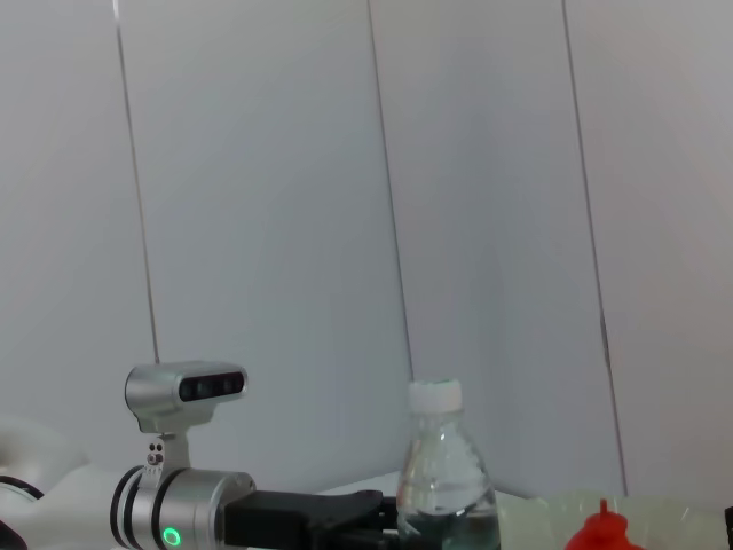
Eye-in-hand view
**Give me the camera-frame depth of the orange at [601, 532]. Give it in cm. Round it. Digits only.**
52

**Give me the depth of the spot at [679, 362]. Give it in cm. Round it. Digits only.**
62

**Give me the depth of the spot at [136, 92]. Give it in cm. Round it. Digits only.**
89

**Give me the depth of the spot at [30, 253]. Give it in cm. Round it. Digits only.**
82

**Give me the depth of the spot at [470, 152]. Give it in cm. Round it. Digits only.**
86

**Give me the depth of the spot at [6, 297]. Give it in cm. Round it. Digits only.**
81

